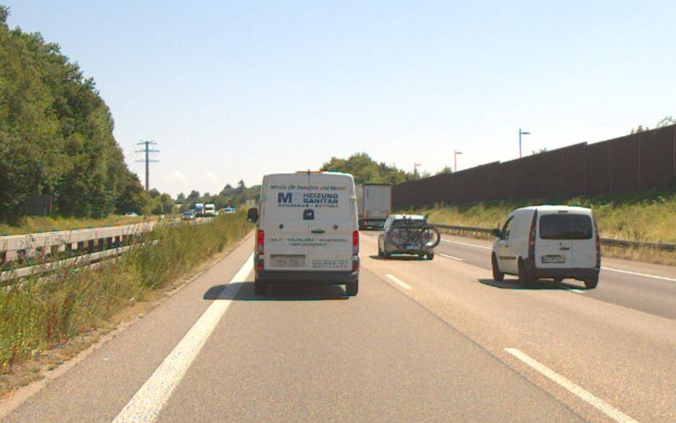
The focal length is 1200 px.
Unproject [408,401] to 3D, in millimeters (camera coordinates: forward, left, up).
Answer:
(10017, -590, -1508)

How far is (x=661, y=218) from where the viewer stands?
58.1 meters

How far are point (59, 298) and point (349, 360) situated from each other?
4.46 metres

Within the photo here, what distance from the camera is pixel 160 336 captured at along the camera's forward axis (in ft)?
50.1

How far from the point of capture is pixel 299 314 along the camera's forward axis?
1871 cm

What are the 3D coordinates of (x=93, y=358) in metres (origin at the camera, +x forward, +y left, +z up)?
(12.84, 2.62, -1.51)

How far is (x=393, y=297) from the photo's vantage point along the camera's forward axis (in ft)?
74.9

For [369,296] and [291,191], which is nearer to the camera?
[291,191]

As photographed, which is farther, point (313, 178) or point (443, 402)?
point (313, 178)

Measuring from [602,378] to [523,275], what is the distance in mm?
16164

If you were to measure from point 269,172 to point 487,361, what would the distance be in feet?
30.6

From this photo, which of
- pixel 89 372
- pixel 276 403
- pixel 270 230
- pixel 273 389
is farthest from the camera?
pixel 270 230

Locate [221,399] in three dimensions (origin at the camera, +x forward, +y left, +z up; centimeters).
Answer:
(1010, 98, -151)

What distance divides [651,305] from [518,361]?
9511 mm

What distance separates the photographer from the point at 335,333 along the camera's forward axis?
15.8m

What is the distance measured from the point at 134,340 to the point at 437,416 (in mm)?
6276

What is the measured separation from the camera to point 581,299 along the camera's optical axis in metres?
23.0

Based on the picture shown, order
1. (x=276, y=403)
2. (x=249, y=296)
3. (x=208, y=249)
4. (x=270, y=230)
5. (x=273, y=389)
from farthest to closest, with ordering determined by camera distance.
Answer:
(x=208, y=249), (x=249, y=296), (x=270, y=230), (x=273, y=389), (x=276, y=403)

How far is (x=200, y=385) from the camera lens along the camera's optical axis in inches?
427

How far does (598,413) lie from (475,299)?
43.4 ft

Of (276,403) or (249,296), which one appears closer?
(276,403)

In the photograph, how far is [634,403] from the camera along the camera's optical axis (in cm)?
1019

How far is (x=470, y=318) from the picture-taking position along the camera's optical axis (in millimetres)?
18310
